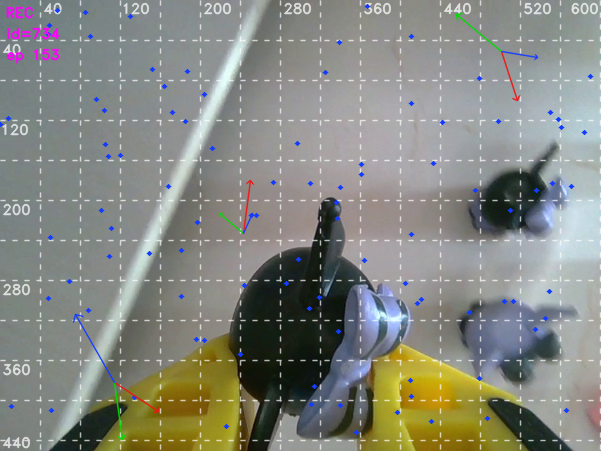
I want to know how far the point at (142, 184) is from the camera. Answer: approximately 18.8 cm
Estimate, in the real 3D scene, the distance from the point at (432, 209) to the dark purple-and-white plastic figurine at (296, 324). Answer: approximately 18.6 cm
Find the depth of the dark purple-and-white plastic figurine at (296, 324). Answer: approximately 7.5 cm
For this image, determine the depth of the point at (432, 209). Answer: approximately 23.8 cm
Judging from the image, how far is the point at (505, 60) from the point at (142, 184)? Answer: approximately 24.7 cm
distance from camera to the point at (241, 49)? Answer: approximately 21.0 cm
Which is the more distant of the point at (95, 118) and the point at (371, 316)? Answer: the point at (95, 118)
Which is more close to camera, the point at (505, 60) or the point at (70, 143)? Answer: the point at (70, 143)
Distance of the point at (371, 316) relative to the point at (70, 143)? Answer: approximately 19.4 cm
